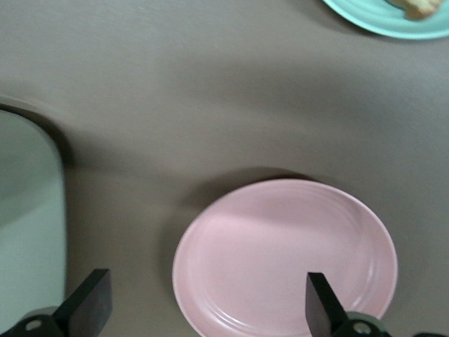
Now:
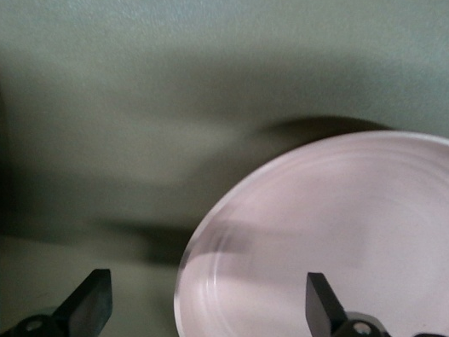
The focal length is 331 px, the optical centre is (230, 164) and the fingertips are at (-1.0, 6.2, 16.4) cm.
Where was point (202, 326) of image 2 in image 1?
[190, 288]
